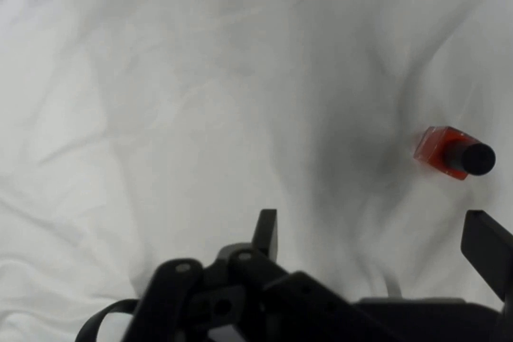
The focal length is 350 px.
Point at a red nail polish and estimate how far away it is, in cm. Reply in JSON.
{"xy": [448, 150], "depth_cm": 20.9}
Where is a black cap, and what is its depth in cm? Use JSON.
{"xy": [469, 157], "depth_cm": 18.2}
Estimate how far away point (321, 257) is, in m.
0.28
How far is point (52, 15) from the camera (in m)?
0.27
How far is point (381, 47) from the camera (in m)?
0.25
